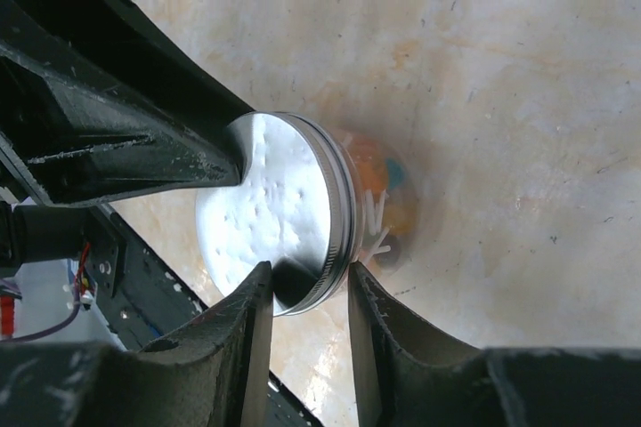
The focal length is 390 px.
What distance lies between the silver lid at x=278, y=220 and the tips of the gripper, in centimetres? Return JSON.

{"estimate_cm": 2.4}

